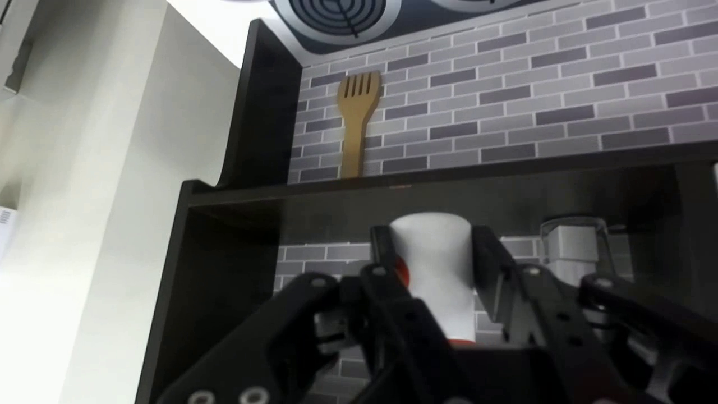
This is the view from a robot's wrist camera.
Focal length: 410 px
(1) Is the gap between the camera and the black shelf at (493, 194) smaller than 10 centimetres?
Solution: No
